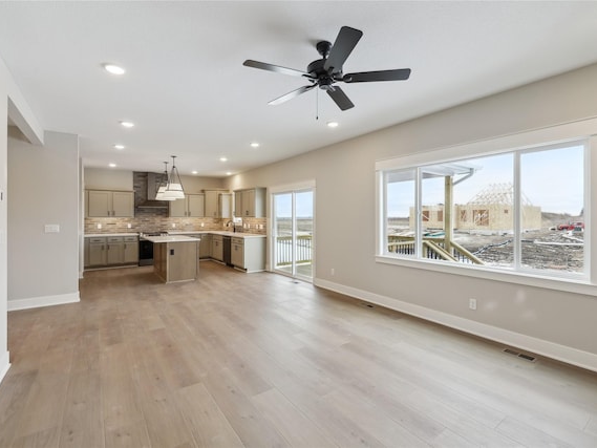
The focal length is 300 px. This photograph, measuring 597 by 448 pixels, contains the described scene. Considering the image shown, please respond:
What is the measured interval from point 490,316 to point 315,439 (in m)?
2.52

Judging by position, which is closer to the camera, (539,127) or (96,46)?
(96,46)

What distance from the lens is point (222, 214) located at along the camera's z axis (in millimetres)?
9759

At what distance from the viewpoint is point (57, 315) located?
4320 millimetres

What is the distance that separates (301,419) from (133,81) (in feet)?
11.1

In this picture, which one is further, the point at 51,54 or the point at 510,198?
the point at 510,198

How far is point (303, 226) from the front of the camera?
6785 mm

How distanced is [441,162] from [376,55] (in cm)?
188

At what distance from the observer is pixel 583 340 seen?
2678 millimetres

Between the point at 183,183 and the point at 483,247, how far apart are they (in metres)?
8.69

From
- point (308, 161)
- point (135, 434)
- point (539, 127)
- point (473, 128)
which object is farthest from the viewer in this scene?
point (308, 161)

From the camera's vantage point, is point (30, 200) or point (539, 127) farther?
point (30, 200)

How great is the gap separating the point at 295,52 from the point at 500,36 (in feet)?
5.19

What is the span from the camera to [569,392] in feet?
7.53

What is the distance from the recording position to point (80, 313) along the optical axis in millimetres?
4405

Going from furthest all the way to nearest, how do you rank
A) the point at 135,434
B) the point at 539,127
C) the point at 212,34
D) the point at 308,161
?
the point at 308,161 → the point at 539,127 → the point at 212,34 → the point at 135,434

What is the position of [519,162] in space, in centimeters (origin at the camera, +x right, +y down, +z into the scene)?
(238, -66, 318)

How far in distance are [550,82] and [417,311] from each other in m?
2.95

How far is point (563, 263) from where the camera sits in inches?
114

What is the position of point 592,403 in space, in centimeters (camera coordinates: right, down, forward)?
(217, 132, 216)

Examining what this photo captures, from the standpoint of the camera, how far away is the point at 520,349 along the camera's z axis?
3.02 metres

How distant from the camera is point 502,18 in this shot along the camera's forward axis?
2.04m

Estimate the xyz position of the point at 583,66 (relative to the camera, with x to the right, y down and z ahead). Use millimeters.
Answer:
(2574, -1419, 2648)
